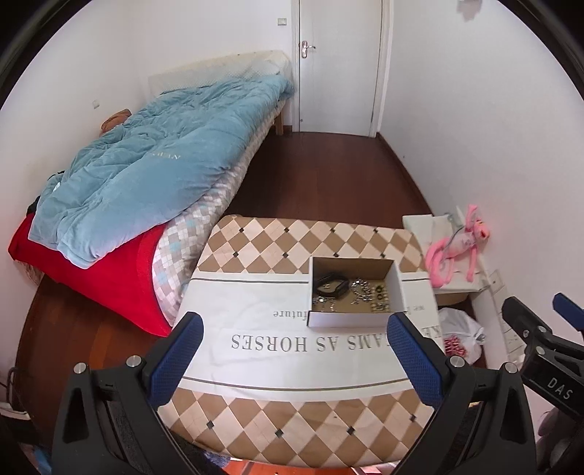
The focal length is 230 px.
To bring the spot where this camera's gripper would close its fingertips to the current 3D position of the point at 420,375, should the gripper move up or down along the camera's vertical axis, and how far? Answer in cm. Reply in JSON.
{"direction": "down", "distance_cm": 1.7}

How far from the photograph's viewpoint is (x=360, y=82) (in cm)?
174.6

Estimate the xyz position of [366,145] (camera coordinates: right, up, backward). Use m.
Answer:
(0.753, 1.058, -2.064)

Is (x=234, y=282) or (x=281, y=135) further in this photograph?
(x=281, y=135)

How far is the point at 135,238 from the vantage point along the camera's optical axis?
48.0 centimetres

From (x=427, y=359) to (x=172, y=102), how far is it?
7.284ft

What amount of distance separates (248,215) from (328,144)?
1.256 m

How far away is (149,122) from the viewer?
1.162 metres

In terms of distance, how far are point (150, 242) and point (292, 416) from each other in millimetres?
504

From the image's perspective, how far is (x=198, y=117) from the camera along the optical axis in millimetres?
1038

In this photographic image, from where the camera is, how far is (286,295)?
0.464m

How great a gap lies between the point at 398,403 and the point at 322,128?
2.505 meters

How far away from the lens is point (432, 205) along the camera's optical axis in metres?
1.223

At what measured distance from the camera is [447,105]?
2.840 ft

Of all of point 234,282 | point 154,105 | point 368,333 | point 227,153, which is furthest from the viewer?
point 154,105

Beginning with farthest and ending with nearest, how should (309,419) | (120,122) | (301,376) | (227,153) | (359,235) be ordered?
(120,122) > (227,153) > (359,235) > (301,376) > (309,419)

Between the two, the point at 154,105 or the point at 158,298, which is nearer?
the point at 158,298

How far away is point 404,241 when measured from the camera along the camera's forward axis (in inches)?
22.15

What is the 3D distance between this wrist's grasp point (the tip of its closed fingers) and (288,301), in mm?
333

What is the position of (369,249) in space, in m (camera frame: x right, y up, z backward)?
(0.191, -0.003, -0.545)

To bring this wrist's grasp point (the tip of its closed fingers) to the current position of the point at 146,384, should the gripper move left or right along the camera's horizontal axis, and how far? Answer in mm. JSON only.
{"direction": "left", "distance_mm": 52}

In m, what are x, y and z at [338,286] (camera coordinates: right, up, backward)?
(0.090, -0.076, -0.436)

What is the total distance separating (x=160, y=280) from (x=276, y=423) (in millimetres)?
411

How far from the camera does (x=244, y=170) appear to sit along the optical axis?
0.871 metres

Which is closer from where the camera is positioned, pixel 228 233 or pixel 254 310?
pixel 254 310

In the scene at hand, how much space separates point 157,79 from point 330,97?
192.7 cm

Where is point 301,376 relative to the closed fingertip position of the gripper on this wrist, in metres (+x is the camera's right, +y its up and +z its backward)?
(0.014, -0.193, -0.221)
